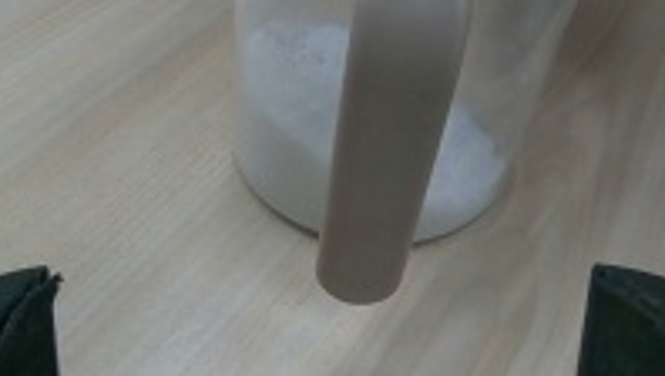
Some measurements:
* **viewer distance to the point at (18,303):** 8 cm
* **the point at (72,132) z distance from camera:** 21 cm
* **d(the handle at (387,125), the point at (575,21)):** 18 cm
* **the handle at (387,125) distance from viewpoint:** 13 cm
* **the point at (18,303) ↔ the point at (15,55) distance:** 18 cm
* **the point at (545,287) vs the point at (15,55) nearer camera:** the point at (545,287)
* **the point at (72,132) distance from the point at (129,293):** 6 cm
